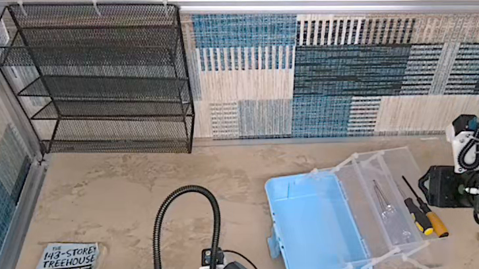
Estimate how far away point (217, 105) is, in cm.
119.3
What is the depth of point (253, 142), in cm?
127.0
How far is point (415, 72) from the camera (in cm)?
113.6
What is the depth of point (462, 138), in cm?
79.5
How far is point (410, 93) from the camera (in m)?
1.19
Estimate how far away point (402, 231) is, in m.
0.92
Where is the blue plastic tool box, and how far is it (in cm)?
(317, 232), 106.5 cm
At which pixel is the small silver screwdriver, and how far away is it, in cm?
(387, 210), 95.1 cm
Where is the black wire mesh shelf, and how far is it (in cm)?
(87, 84), 114.1 cm
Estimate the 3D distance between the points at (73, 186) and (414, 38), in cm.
83.0
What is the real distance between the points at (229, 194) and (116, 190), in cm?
26.3
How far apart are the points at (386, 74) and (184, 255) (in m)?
0.61
